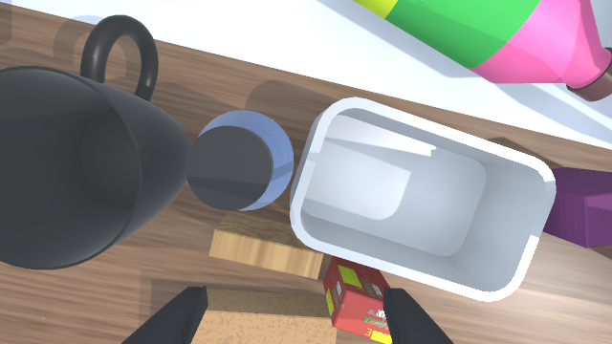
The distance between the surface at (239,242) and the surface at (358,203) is 9.0 centimeters.
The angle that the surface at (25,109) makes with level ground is 88°.
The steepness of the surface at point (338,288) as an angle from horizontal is 90°.
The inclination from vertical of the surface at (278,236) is 0°.
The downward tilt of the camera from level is 84°.
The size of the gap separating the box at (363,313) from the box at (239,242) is 1.5 centimeters.
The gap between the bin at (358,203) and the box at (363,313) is 1.7 centimeters.
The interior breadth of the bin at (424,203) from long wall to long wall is 7.4 centimeters.
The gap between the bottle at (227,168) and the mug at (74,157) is 1.7 centimeters.
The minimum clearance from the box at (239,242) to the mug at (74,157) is 3.0 centimeters.
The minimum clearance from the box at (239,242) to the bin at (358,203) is 0.5 centimeters.
